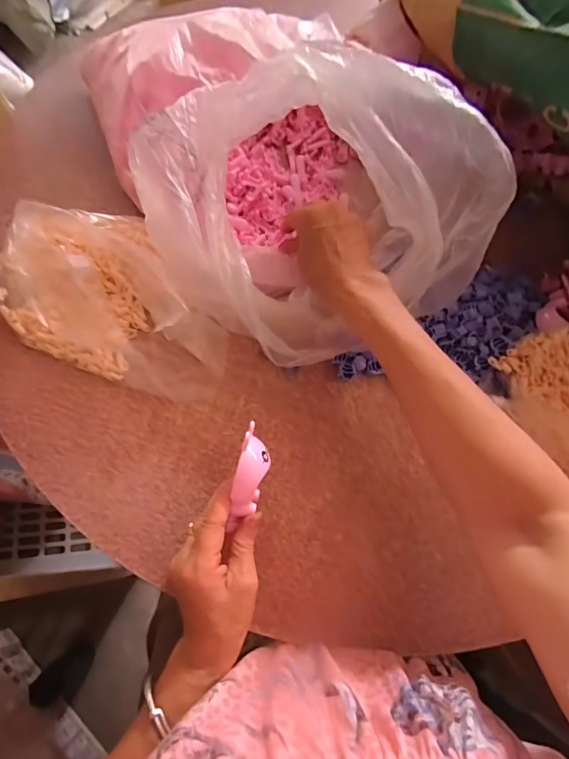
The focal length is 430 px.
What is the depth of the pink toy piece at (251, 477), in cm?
35.3
